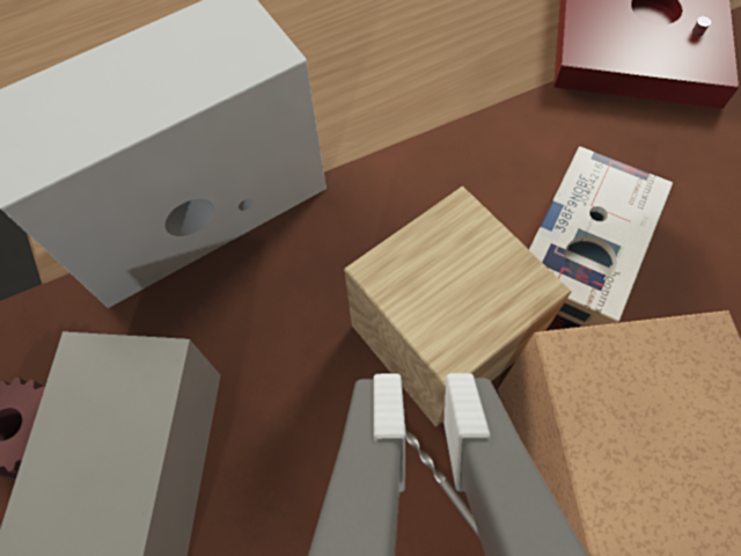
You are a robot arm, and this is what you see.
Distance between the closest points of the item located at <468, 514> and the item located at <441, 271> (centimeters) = 0.9
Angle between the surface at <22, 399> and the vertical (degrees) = 90
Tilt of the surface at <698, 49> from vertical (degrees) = 90
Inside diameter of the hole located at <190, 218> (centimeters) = 2.4
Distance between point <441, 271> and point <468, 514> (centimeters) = 10.0
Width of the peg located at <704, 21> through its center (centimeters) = 0.7
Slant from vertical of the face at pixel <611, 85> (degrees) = 0
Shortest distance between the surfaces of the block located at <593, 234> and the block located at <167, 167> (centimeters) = 10.8
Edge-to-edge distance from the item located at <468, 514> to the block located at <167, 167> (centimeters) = 11.9
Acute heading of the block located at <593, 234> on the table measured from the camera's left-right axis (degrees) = 61
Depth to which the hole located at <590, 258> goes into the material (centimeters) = 0.6
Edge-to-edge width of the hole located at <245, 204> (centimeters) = 0.8
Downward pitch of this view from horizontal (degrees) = 64
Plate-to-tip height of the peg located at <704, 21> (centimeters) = 0.7
